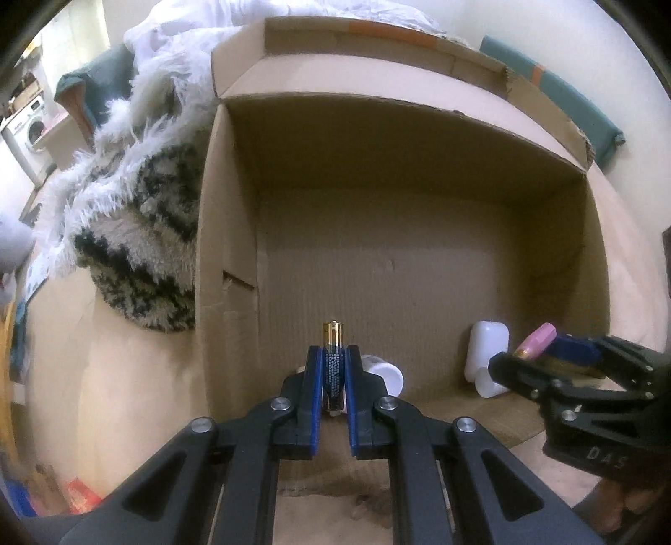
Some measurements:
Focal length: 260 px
(1) I'm trying to tell which is farther from the camera, the AA battery at pixel (334, 361) or the cardboard box at pixel (420, 201).
A. the AA battery B. the cardboard box
Solution: B
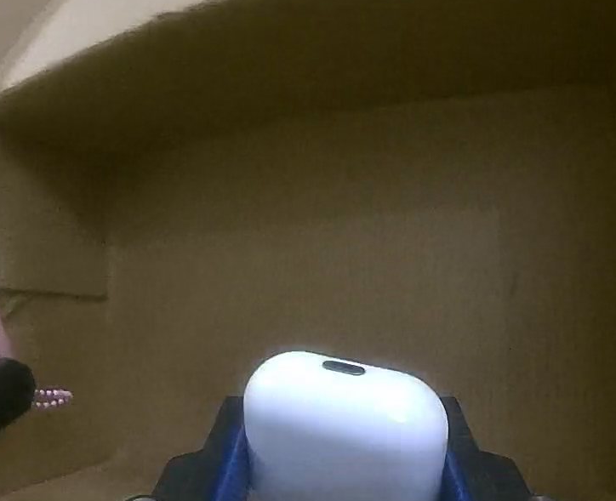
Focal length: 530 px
(2) I'm trying to tell which is farther from the camera, point (307, 377) or point (78, 349).
A. point (78, 349) B. point (307, 377)
Solution: A
